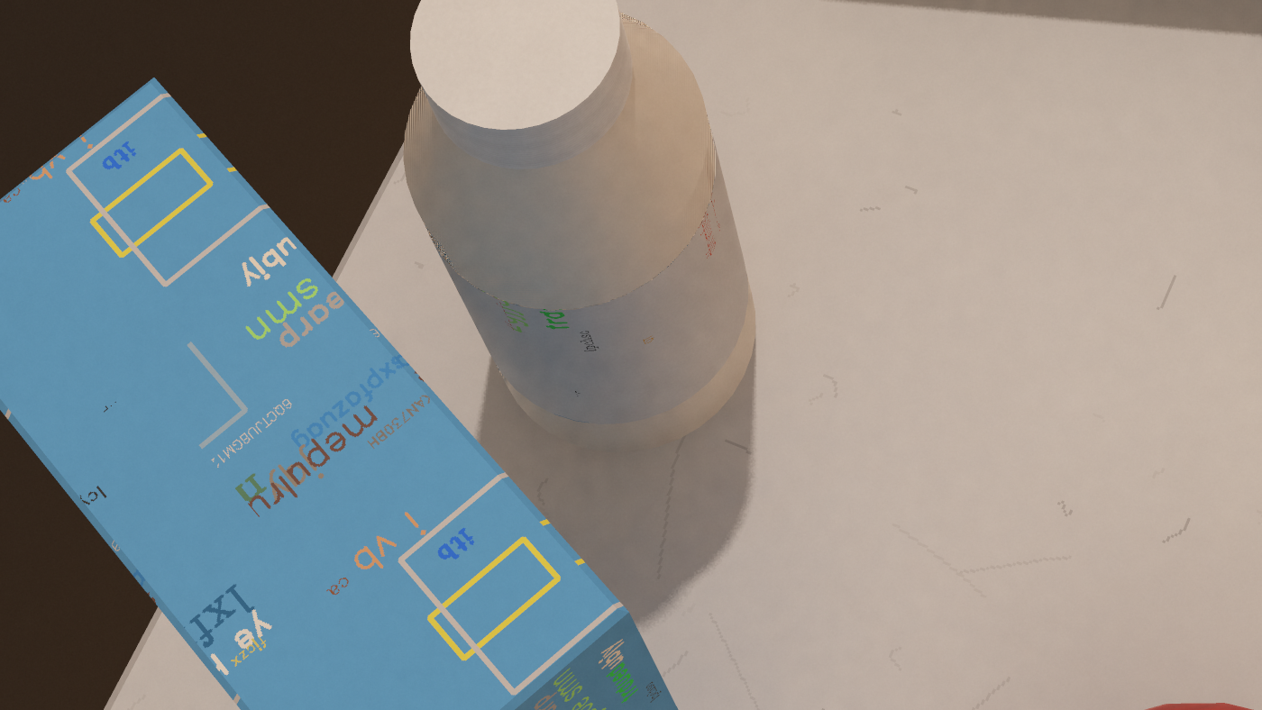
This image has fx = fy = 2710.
distance from the bottle seen at (580, 214) to the spot at pixel (403, 395) is roughly 11.0 cm
The depth of the bottle seen at (580, 214) is 39.6 cm.
The camera depth at the spot at pixel (568, 309) is 41.4 cm.
Looking through the camera, the spot at pixel (710, 26) is about 50.4 cm away.
Looking at the spot at pixel (538, 634) and the spot at pixel (427, 256), the one further back is the spot at pixel (427, 256).
The spot at pixel (233, 549) appears at a camera distance of 28.6 cm.
The depth of the spot at pixel (403, 395) is 29.0 cm.
